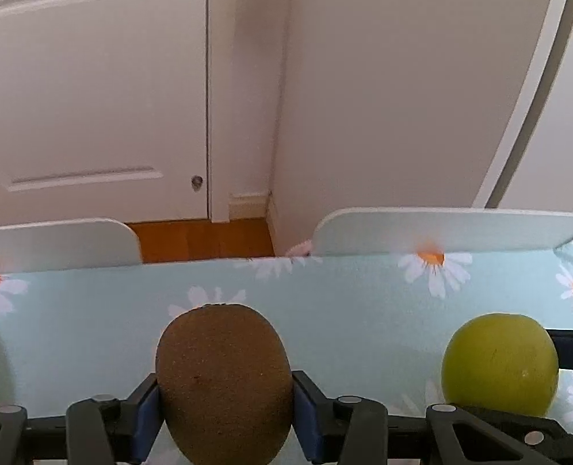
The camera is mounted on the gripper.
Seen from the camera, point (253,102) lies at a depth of 1.131 meters.
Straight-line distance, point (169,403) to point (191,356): 0.017 meters.
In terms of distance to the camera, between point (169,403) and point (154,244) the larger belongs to point (154,244).
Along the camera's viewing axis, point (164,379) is 0.125 meters out.
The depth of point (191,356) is 0.125 meters.
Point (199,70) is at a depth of 1.030 meters.
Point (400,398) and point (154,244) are 1.203 meters apart.
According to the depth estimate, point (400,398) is 0.209 meters from the camera.
